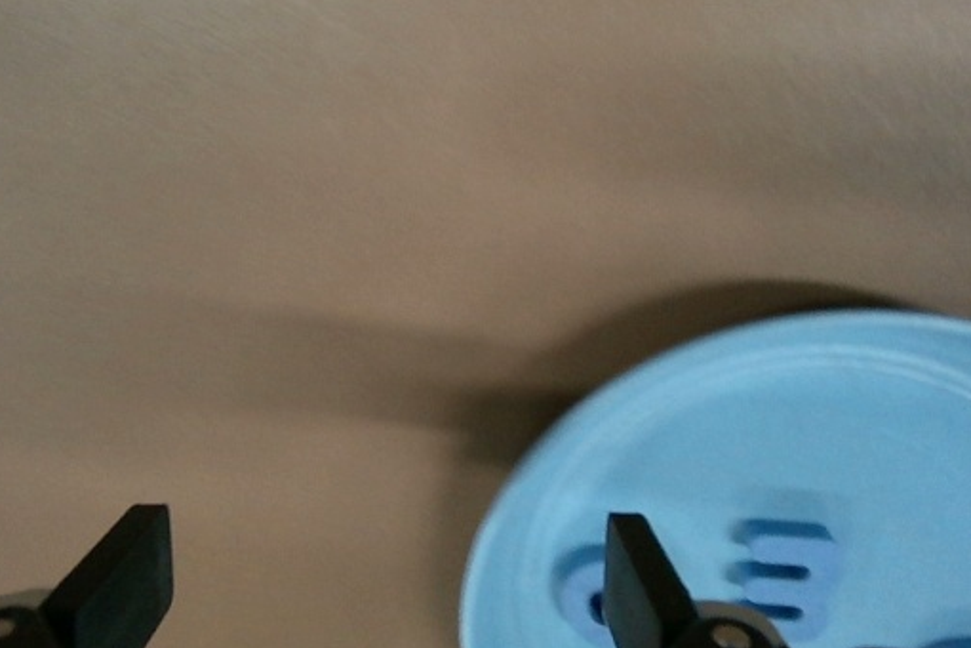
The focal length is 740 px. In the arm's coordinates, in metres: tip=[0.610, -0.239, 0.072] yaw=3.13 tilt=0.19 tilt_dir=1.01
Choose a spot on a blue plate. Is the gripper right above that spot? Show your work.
Blue plate: at (831, 469)
Where the gripper would land: (428, 398)
Offset right in the picture ≈ 0.126 m
Offset up in the picture ≈ -0.020 m
Picture right, in the arm's axes = (cos(yaw), sin(yaw)) = (cos(3.13), sin(3.13)) = (-1.000, 0.012)
Picture up, in the arm's axes = (-sin(yaw), cos(yaw)) = (-0.012, -1.000)
Move = offset right × picture right + offset up × picture up = 0.126 × (-1.000, 0.012) + (-0.020) × (-0.012, -1.000) = (-0.126, 0.022) m
New position = tip + move = (0.610, -0.239) + (-0.126, 0.022) = (0.484, -0.217) m
Length of the move = √((-0.126)² + 0.022²) = 0.128 m
Lined up (within 0.02 m)? 0.128 ≥ 0.02, so no
